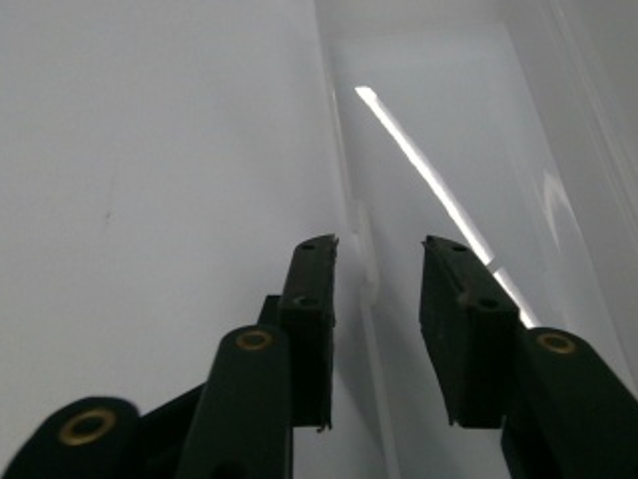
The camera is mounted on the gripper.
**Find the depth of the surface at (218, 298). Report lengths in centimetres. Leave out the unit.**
12.5

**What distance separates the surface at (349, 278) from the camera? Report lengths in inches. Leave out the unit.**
4.9

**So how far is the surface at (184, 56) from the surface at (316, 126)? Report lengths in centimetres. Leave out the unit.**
5.6

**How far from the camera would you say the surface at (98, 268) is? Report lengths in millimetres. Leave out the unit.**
130

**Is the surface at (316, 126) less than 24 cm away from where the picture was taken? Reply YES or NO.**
YES.

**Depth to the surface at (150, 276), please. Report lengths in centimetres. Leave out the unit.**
12.8

